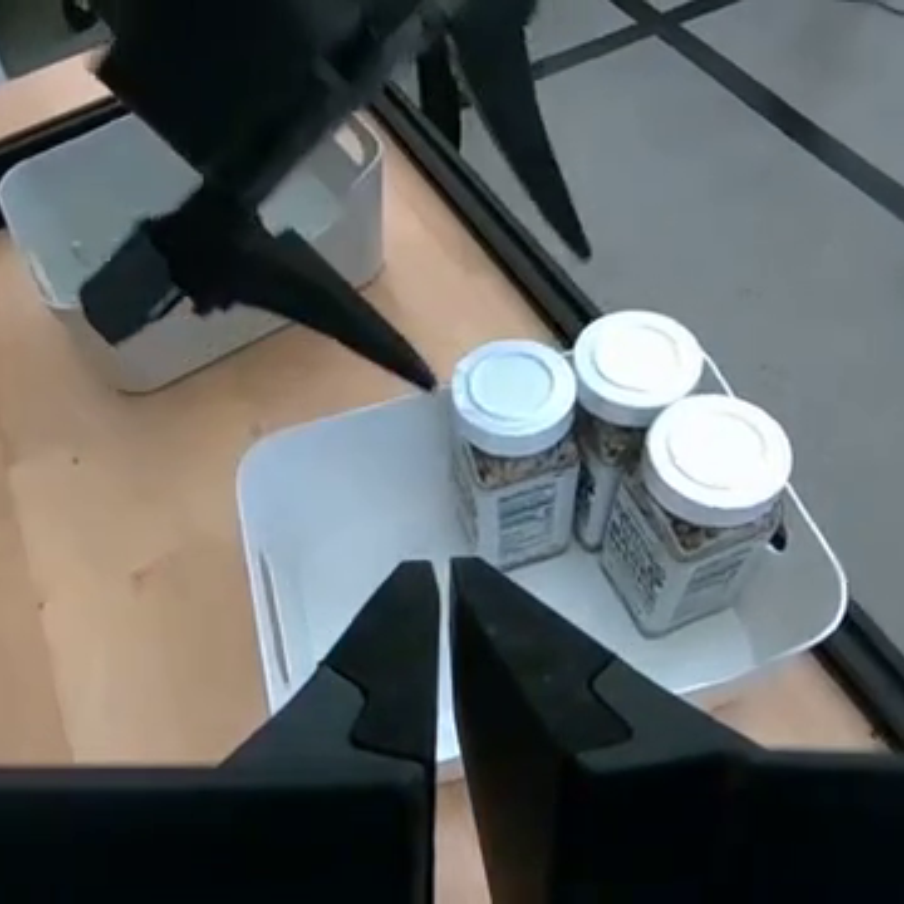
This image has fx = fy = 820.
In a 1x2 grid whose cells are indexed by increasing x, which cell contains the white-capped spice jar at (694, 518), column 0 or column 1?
Column 1.
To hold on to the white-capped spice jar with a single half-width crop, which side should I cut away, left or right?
Left.
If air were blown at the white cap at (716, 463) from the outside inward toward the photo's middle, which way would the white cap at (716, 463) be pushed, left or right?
Left.
